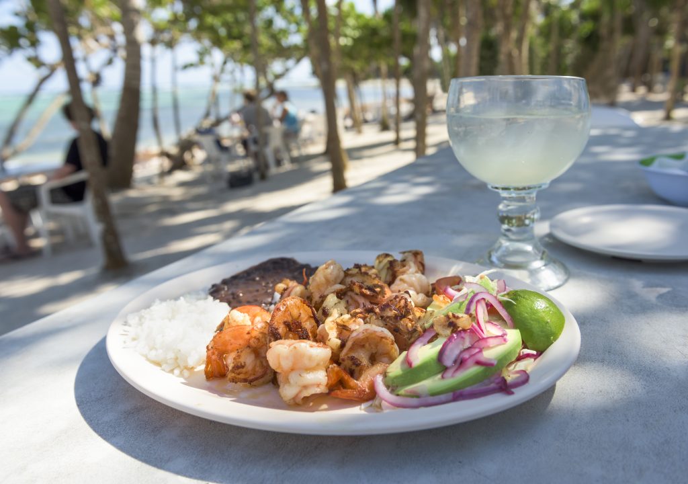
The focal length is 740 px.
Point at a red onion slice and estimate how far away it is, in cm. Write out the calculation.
Pixel: (454, 396)
Opposite edges: (379, 397), (527, 382)
Size in pixels = √((527 − 379)² + (397 − 382)²) = 149 px
Physical size ≈ 8.6 cm
Depth = focal length × physical size ÷ size in pixels = 740 × 8.6 ÷ 149 = 42.7 cm
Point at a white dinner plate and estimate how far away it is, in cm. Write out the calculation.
Pixel: (323, 405)
Opposite edges: (113, 364), (561, 374)
Size in pixels = √((561 − 113)² + (374 − 364)²) = 448 px
Physical size ≈ 26.9 cm
Depth = focal length × physical size ÷ size in pixels = 740 × 26.9 ÷ 448 = 44.4 cm
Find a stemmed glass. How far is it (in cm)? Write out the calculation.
Pixel: (519, 154)
Opposite edges: (514, 76), (527, 280)
Size in pixels = √((527 − 514)² + (280 − 76)²) = 204 px
Physical size ≈ 16.9 cm
Depth = focal length × physical size ÷ size in pixels = 740 × 16.9 ÷ 204 = 61.3 cm
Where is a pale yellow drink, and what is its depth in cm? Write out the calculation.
Pixel: (519, 144)
Opposite edges: (453, 147), (586, 140)
Size in pixels = √((586 − 453)² + (147 − 140)²) = 133 px
Physical size ≈ 11.0 cm
Depth = focal length × physical size ÷ size in pixels = 740 × 11.0 ÷ 133 = 61.2 cm
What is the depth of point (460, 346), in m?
0.45
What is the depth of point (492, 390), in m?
0.43
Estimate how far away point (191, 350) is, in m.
0.50
